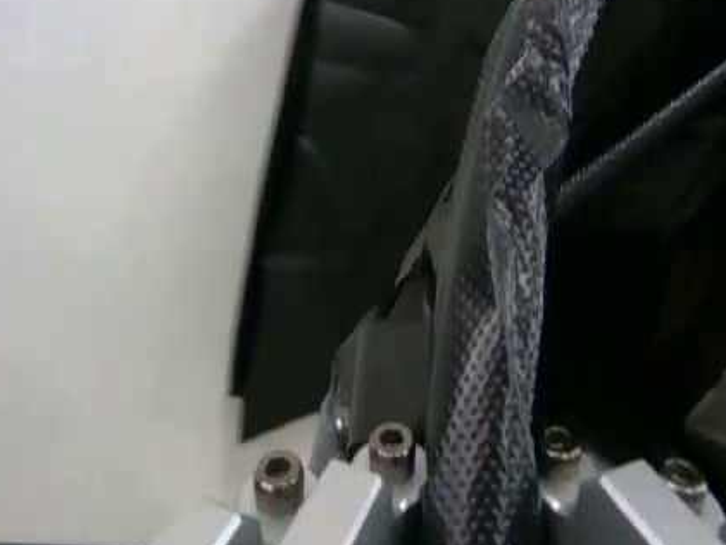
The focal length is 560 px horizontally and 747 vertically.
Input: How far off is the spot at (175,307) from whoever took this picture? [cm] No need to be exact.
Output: approx. 44 cm
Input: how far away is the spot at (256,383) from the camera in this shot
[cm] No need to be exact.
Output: approx. 43 cm
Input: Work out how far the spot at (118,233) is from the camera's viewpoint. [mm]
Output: approx. 410 mm
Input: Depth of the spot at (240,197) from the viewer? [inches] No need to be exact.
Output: approx. 17 in
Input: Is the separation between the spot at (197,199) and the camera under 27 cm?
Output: no
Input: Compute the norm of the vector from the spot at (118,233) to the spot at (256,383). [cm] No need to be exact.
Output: approx. 13 cm
